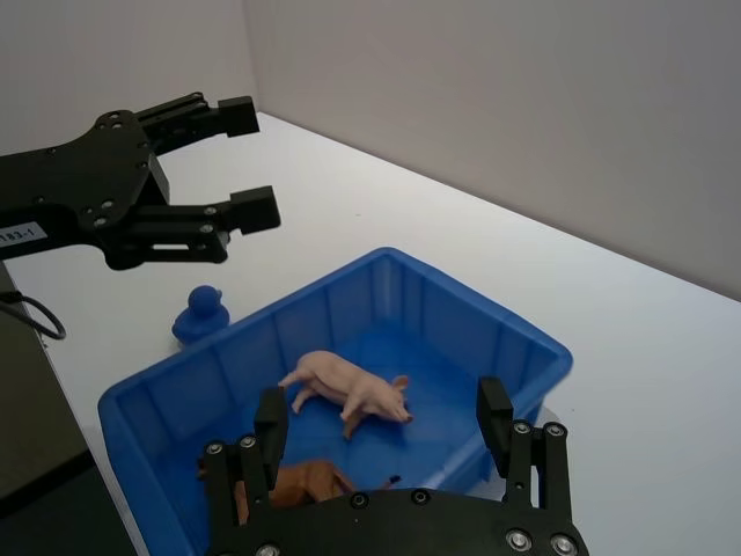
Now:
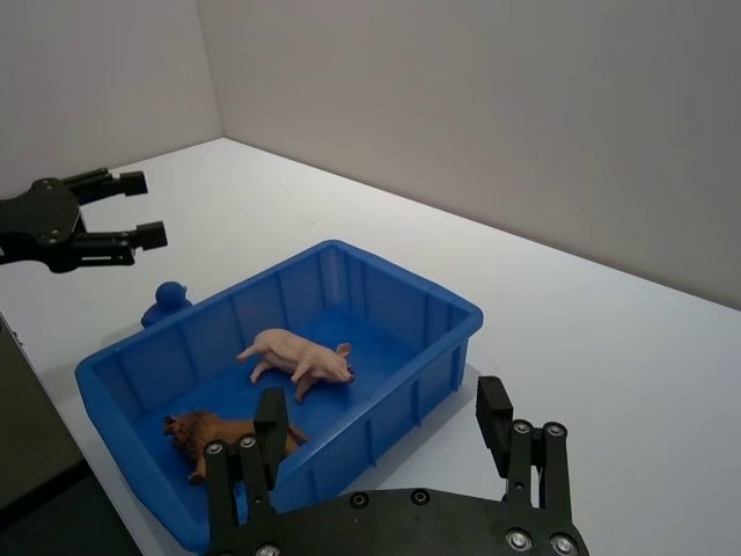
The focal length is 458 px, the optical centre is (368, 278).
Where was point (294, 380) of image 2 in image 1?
[344, 417]
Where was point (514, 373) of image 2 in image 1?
[596, 418]
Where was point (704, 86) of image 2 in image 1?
out of view
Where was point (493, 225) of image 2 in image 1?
[561, 227]
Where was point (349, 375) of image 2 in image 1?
[406, 415]
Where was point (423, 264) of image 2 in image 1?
[482, 272]
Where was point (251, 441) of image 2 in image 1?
on the gripper
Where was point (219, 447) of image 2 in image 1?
on the gripper
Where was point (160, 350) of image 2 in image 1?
[193, 376]
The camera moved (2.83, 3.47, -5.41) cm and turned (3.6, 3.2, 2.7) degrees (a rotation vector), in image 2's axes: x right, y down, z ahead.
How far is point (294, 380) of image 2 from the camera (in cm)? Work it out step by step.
Match in image 1: (344, 417)
Lens distortion: small
Without the rotation = (344, 417) rotated by (-3.6, -3.2, -2.7) degrees = (325, 451)
Shift in y = 451 - 380 = 71 px
Pixels from centre = 451 - 278 = 173 px
Depth = (focal length * move down - pixels from centre * move ahead) / shift = (458 * 3.47 - 173 * (-5.41)) / 71 = (1589.26 - (-935.93)) / 71 = 2525.19 / 71 = 35.6 cm
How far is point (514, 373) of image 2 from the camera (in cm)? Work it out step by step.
Match in image 1: (596, 418)
Lens distortion: small
Without the rotation = (596, 418) rotated by (-3.6, -3.2, -2.7) degrees = (576, 436)
Shift in y = 436 - 373 = 63 px
Pixels from centre = 436 - 278 = 158 px
Depth = (focal length * move down - pixels from centre * move ahead) / shift = (458 * 3.47 - 158 * (-5.41)) / 63 = (1589.26 - (-854.78)) / 63 = 2444.04 / 63 = 38.8 cm
